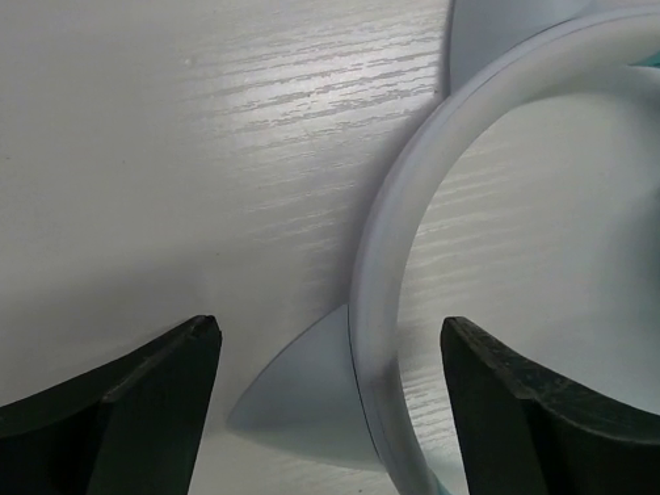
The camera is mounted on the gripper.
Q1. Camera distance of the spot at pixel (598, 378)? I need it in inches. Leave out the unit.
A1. 6.9

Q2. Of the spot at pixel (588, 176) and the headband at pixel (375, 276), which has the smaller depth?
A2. headband at pixel (375, 276)

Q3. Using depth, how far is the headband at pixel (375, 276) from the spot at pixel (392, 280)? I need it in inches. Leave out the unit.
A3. 0.2

